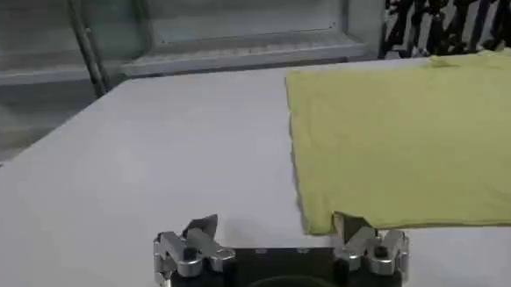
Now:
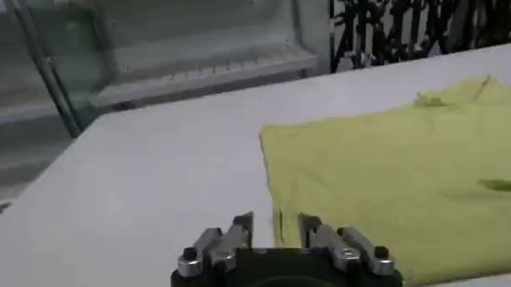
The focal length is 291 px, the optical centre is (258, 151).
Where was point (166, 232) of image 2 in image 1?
[175, 210]
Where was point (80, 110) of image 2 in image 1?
[111, 77]
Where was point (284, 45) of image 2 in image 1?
[328, 32]
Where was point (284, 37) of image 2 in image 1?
[328, 24]
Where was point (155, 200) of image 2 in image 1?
[169, 172]
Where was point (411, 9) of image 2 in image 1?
[478, 0]
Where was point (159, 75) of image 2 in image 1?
[193, 51]
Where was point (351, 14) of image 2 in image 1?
[407, 3]
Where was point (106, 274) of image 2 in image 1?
[97, 250]
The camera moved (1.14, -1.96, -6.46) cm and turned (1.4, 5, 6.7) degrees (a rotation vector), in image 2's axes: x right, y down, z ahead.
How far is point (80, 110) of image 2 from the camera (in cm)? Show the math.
In image 1: (111, 77)
Lens distortion: small
With the camera's turn undone = (111, 77) rotated by (-1.4, -5, -6.7) degrees = (71, 101)
Disparity in x = 71 - 80 = -9 px, too small to triangulate
Depth by eye ≈ 104.8 cm
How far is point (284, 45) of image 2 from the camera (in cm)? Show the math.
In image 1: (328, 32)
Lens distortion: small
With the camera's turn undone = (328, 32) rotated by (-1.4, -5, -6.7) degrees = (288, 36)
Disparity in y = 36 - 45 = -9 px, too small to triangulate
Depth by eye ≈ 140.1 cm
